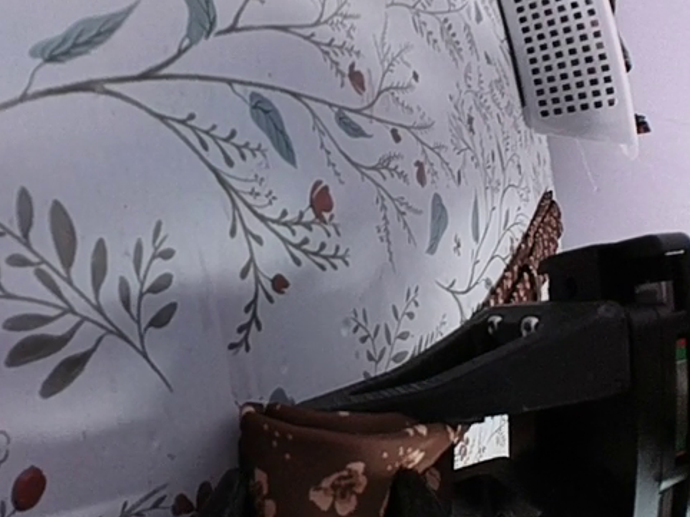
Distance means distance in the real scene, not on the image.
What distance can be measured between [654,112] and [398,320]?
603 mm

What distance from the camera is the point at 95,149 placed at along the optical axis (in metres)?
0.08

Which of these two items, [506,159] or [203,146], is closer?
[203,146]

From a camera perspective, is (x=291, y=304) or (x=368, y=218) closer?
(x=291, y=304)

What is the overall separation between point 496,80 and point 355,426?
336mm

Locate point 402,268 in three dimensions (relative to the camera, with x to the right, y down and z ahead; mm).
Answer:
(22, 4, 182)

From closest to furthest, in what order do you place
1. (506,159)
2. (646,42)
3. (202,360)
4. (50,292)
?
(50,292), (202,360), (506,159), (646,42)

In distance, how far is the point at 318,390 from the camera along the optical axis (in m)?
0.13

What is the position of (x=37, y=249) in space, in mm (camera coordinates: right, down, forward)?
(-50, -1, 69)

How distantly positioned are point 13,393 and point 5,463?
12 millimetres

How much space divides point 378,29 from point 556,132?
1.029 feet

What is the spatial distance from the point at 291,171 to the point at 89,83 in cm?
6.1

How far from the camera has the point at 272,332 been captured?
11.7cm

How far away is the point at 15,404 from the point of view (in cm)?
6.3

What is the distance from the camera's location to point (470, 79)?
291 mm

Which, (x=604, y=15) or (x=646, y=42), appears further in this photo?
(x=646, y=42)

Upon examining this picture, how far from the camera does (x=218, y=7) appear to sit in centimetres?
10.7

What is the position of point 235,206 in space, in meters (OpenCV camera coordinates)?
(-0.025, -0.012, 0.109)

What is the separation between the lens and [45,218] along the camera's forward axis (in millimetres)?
70

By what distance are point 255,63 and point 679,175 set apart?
0.66 metres

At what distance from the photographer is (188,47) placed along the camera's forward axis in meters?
0.10

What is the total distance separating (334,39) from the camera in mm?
153

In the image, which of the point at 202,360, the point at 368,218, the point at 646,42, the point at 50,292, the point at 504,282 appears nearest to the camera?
the point at 50,292
